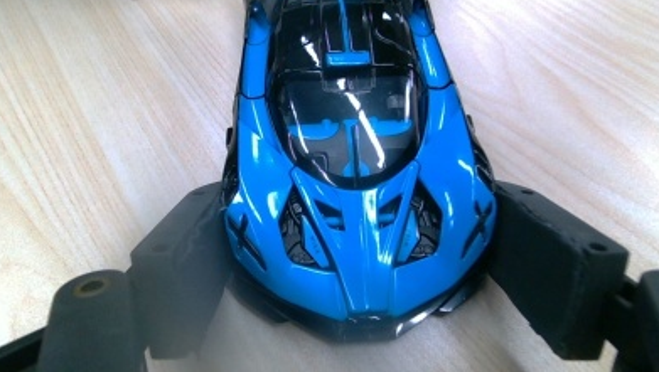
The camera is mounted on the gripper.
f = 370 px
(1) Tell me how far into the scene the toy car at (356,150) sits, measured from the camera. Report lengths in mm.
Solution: 81 millimetres
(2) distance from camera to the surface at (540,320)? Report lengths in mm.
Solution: 70 millimetres
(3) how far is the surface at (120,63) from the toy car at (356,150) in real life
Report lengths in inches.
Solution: 4.6 inches
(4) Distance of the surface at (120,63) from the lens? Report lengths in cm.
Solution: 14.4 centimetres
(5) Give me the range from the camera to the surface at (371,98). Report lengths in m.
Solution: 0.084 metres
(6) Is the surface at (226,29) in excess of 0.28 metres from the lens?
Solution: no
